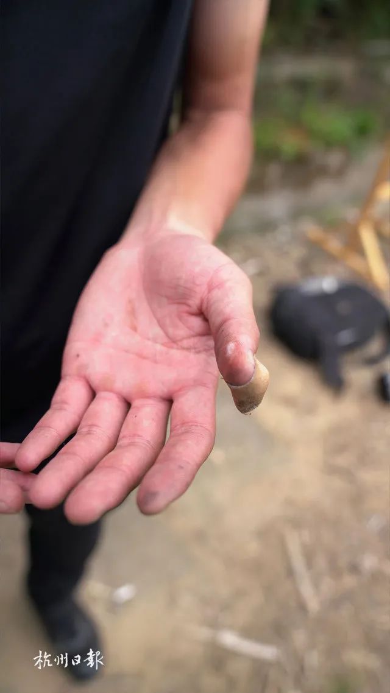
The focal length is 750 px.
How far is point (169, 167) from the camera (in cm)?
123.5
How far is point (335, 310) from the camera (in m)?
2.497
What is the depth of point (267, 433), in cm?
174.1
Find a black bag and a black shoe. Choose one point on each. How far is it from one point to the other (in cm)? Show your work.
Black bag: at (328, 321), depth ≈ 244.4 cm
Black shoe: at (71, 637), depth ≈ 137.3 cm
Gap in the image plane ≈ 89.9 cm
Depth gap = 244.4 - 137.3 = 107.1 cm
Straight-line distance = sqrt(gap in the image plane^2 + depth gap^2) = sqrt(89.9^2 + 107.1^2) = 139.8 cm
